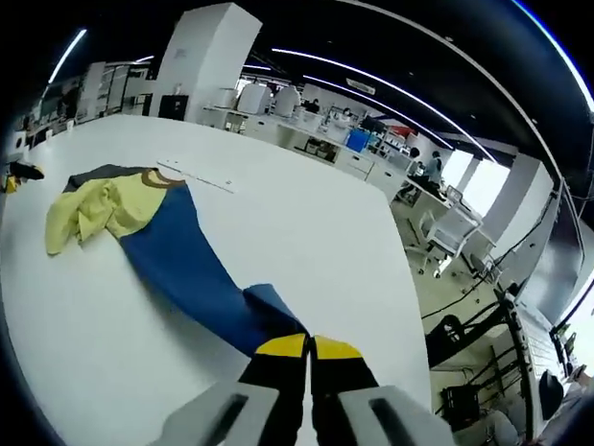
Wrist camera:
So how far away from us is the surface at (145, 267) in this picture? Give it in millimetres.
Approx. 207 millimetres
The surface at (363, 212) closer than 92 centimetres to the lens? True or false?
True
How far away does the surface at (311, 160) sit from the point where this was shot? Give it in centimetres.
Approx. 95.4 centimetres
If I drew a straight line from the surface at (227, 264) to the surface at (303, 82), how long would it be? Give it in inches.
Approx. 290.7 inches
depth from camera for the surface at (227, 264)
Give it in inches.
Approx. 10.7 inches
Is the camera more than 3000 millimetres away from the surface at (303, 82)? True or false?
True
